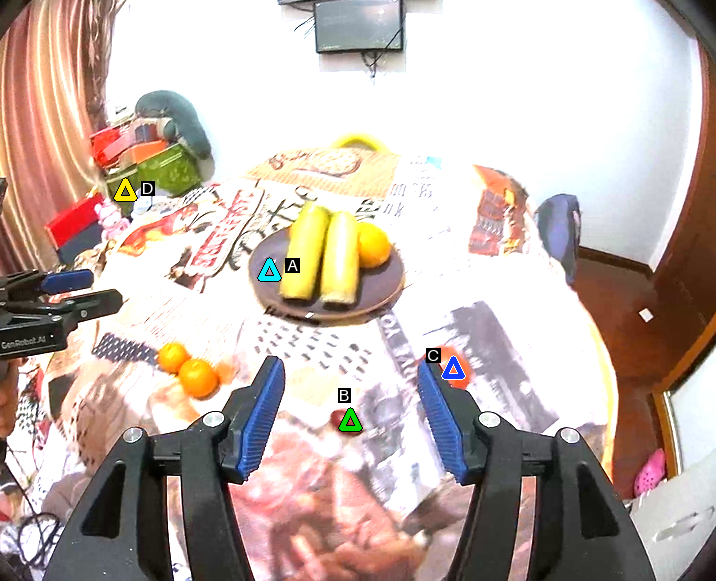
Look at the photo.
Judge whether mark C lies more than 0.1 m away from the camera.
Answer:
Yes
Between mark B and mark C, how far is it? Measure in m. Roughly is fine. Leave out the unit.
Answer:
0.10
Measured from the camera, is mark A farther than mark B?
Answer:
Yes
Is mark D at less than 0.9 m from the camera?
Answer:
No
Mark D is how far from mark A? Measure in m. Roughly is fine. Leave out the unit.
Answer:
1.50
